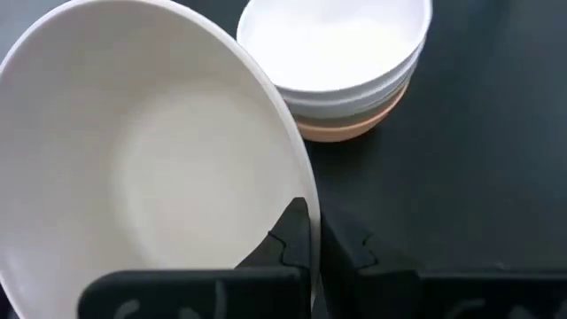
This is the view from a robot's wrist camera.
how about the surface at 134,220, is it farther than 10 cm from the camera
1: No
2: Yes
2

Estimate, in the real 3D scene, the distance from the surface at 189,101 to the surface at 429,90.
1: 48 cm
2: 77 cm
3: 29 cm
3

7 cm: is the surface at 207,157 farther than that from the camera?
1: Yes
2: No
1

